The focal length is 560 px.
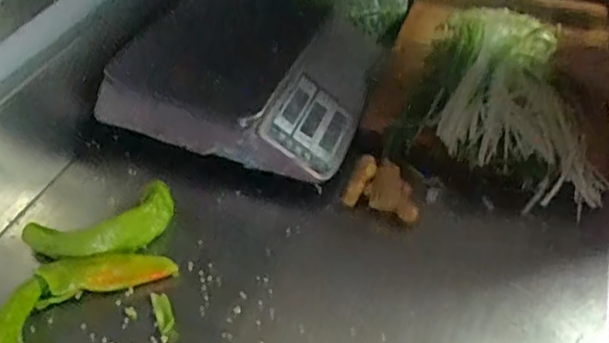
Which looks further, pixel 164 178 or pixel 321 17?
pixel 164 178

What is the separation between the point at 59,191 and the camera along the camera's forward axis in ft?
2.60

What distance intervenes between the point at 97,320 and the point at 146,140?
0.25 m

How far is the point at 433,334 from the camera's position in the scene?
2.045 feet

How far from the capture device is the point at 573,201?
0.71 metres

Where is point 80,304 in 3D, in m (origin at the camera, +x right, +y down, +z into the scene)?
(-0.259, 0.154, 0.654)

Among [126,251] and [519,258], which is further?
[519,258]

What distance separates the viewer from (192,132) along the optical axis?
771 millimetres

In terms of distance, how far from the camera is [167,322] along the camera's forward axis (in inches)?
24.83

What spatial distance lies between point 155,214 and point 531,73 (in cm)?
54.9

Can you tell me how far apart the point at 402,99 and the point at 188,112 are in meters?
0.29

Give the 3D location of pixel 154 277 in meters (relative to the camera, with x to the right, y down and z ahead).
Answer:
(-0.177, 0.126, 0.667)

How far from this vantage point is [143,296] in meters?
0.66

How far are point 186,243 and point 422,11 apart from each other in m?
0.62

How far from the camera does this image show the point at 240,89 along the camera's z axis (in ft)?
2.38

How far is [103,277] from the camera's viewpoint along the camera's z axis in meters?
0.65

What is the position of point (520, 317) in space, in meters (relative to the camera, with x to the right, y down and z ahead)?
(0.238, 0.161, 0.621)

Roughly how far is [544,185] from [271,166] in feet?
1.16

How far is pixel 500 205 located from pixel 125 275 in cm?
47.9

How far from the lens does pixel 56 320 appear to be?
25.00 inches

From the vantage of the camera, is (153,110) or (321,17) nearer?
(321,17)
